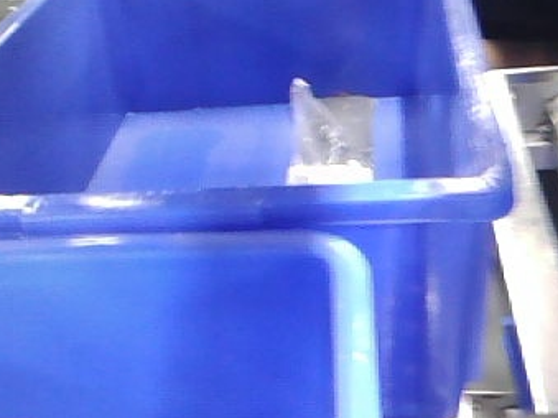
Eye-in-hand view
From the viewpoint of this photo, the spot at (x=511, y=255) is 0.567 m away.
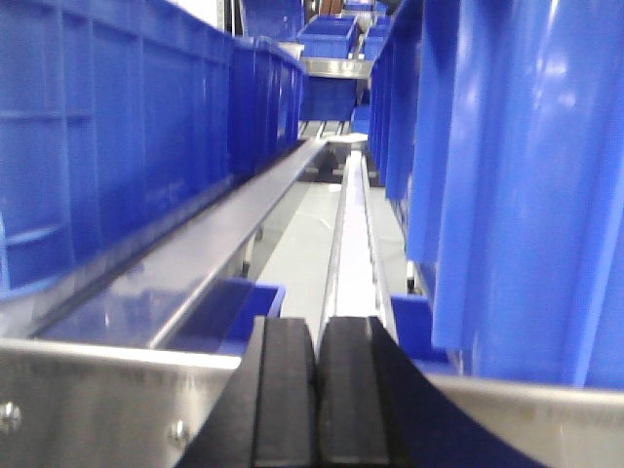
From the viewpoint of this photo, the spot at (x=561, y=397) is 0.172 m away.
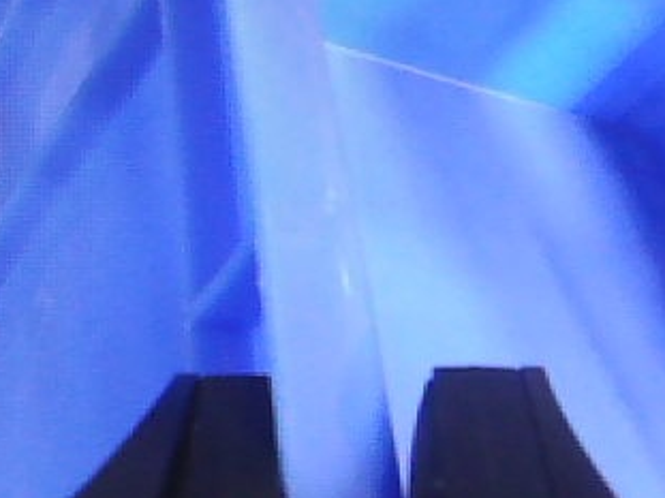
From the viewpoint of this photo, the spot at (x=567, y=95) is 0.436 m away.
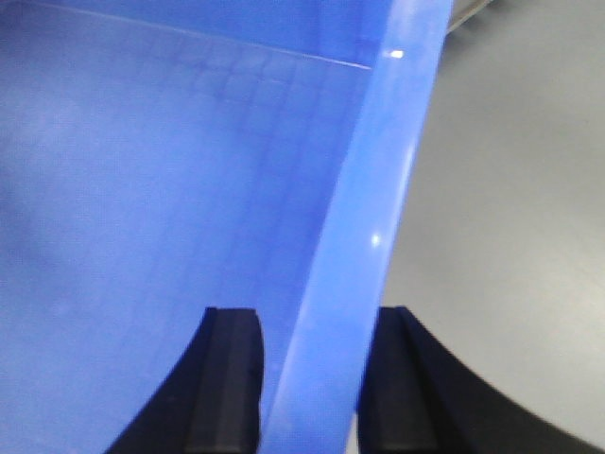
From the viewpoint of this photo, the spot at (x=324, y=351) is 0.101 m away.
